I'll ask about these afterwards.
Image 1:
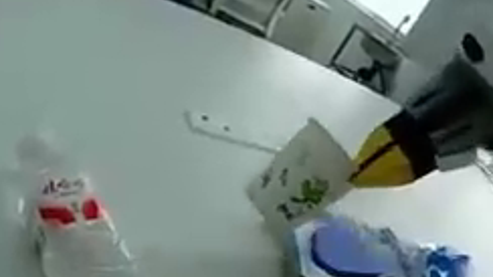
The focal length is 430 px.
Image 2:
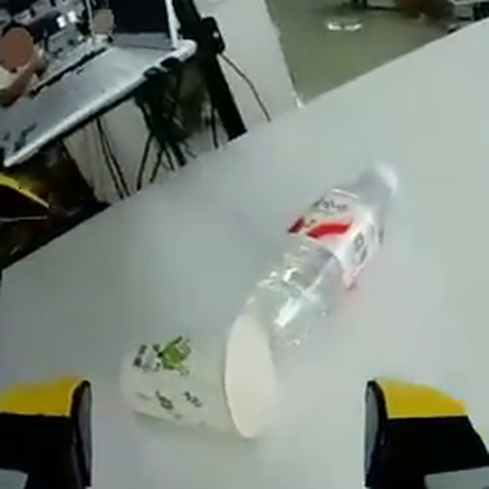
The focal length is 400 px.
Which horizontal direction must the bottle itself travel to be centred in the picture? Left
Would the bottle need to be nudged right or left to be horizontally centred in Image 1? Right
